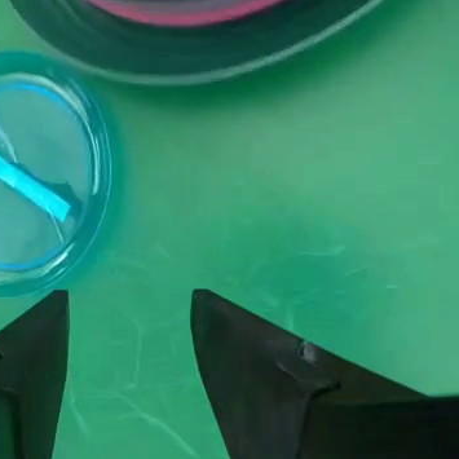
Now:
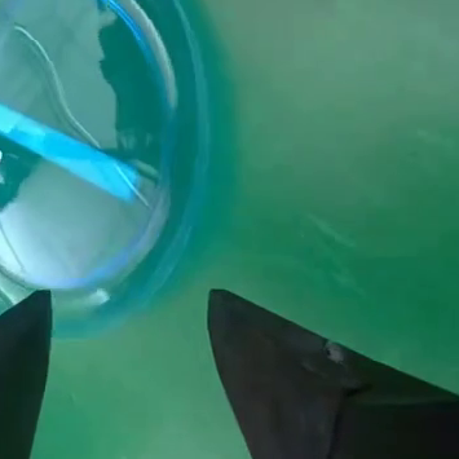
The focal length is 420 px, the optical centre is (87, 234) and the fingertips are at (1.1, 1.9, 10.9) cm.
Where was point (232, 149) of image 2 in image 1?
[122, 204]
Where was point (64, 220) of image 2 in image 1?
[15, 227]
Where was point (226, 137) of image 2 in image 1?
[120, 197]
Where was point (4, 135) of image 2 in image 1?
out of view
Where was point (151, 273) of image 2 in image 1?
[62, 267]
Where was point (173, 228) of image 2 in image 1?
[84, 242]
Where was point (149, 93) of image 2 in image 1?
[83, 163]
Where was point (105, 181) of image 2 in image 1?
[48, 208]
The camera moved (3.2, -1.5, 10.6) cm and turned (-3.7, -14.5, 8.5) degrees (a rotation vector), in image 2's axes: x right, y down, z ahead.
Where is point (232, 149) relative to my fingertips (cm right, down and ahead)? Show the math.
Match in image 1: (122, 204)
Lens distortion: small
Corrected for the turn = (122, 204) rotated by (3.7, 14.5, -8.5) degrees = (227, 161)
Shift in y = 161 − 149 = 12 px
Pixels from centre = 161 − 234 = -73 px
Depth = (focal length × move down − pixels from centre × move ahead) / shift = (420 × (-1.5) − (-73) × 10.6) / 12 = (-630 − (-773.8)) / 12 = 143.8 / 12 = 12.0 cm
Right of the camera = (x − centre x) × depth / focal length = (232 − 87) × 12.0 / 420 = 4.1 cm
Down from the camera = (y − centre y) × depth / focal length = (149 − 234) × 12.0 / 420 = -2.4 cm
Offset = (right, down, depth) − fingertips = (4.1, -2.4, 12.0) − (1.1, 1.9, 10.9) = (3.0, -4.3, 1.1) cm
Is that point where the fingertips would close? no
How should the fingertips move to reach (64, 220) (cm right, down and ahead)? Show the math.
Match in image 1: (15, 227)
Lens distortion: small
Corrected for the turn = (15, 227) rotated by (3.7, 14.5, -8.5) degrees = (119, 203)
Shift in x = 119 − 64 = 55 px
Pixels from centre = 119 − 87 = 32 px
Depth = (focal length × move right − pixels from centre × move ahead) / shift = (420 × 3.2 − 32 × 10.6) / 55 = (1344 − 339.2) / 55 = 1004.8 / 55 = 18.3 cm
Right of the camera = (x − centre x) × depth / focal length = (64 − 87) × 18.3 / 420 = -1.0 cm
Down from the camera = (y − centre y) × depth / focal length = (220 − 234) × 18.3 / 420 = -0.6 cm
Offset = (right, down, depth) − fingertips = (-1.0, -0.6, 18.3) − (1.1, 1.9, 10.9) = (-2.1, -2.5, 7.4) cm
Is that point where the fingertips would close? no
